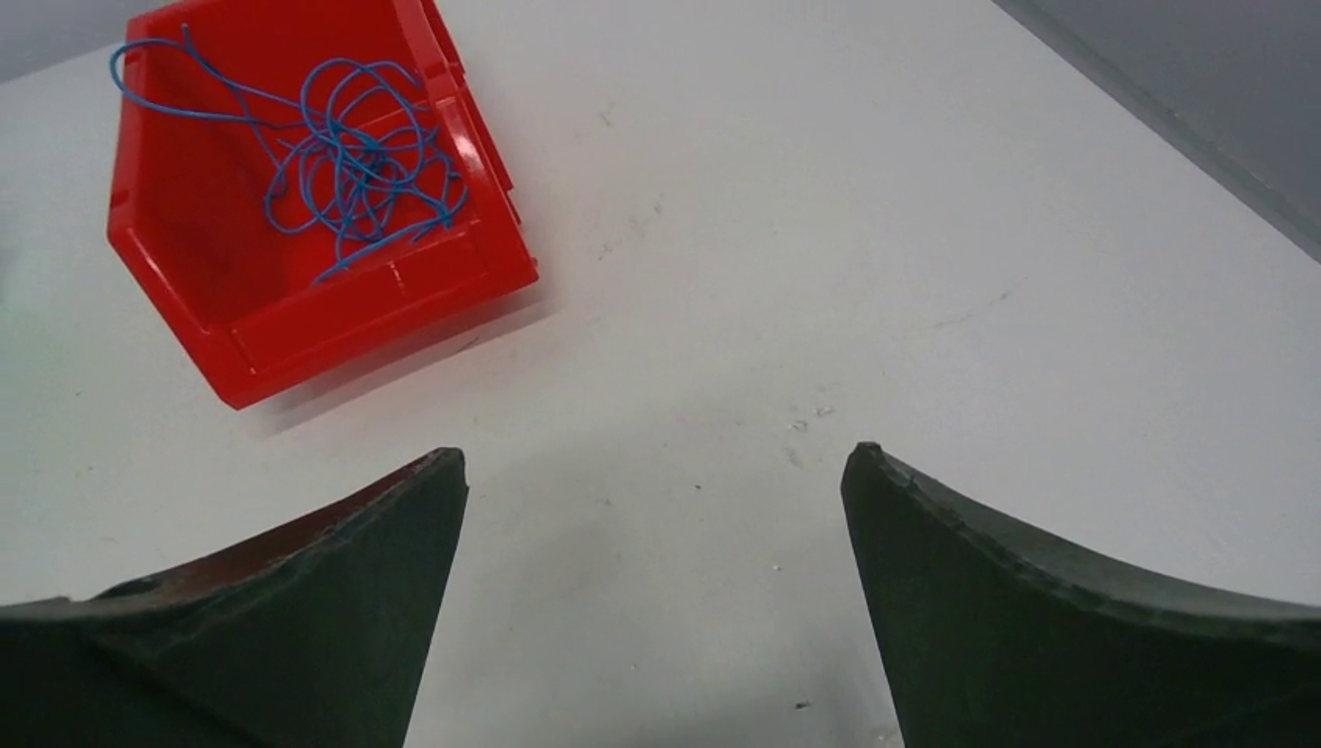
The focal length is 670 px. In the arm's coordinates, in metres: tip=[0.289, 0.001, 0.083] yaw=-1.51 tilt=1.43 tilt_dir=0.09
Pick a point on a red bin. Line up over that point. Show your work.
Red bin: pixel (268, 328)
Spot straight below the gripper: (695, 546)
Offset right in the image ≈ -0.142 m
Offset up in the image ≈ 0.073 m
Image right, in the arm's axes = (cos(yaw), sin(yaw)) = (cos(-1.51), sin(-1.51)) = (0.061, -0.998)
Image up, in the arm's axes = (-sin(yaw), cos(yaw)) = (0.998, 0.061)
Move = offset right × image right + offset up × image up = -0.142 × (0.061, -0.998) + 0.073 × (0.998, 0.061) = (0.064, 0.146) m
Goal = tip + move = (0.289, 0.001) + (0.064, 0.146) = (0.353, 0.147) m
Length of the move = √(0.064² + 0.146²) = 0.159 m
Lined up to begin with (within 0.02 m)? 0.159 ≥ 0.02, so no
